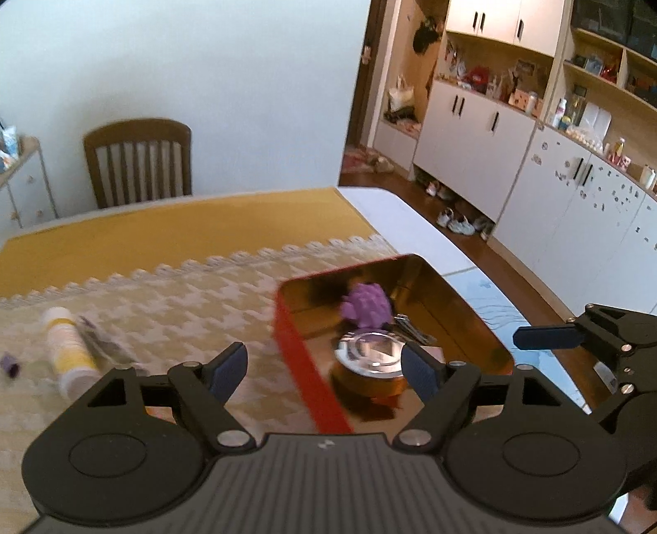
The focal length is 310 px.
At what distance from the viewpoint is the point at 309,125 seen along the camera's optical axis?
1175mm

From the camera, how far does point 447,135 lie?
210.7 centimetres

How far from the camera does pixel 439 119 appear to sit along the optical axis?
2133 millimetres

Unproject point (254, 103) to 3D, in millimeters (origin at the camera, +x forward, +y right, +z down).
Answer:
(1015, -275, -611)

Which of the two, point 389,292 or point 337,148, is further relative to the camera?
point 337,148

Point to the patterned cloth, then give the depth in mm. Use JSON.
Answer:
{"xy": [196, 299], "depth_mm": 329}

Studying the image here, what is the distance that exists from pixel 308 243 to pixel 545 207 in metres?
1.77

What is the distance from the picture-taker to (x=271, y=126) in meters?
1.11

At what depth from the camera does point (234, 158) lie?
44.20 inches

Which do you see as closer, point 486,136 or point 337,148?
point 337,148

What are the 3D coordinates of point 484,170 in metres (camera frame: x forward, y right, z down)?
(1.894, 1.088, -0.676)

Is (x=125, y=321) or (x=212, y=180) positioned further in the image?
(x=212, y=180)

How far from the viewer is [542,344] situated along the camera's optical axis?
7.06 inches

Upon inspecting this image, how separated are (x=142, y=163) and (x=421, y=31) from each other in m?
2.80

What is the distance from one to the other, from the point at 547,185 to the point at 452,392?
1976 mm

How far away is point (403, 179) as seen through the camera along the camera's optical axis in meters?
2.68

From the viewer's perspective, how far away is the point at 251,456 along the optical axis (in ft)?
0.17

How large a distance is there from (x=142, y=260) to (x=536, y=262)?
2.04 meters
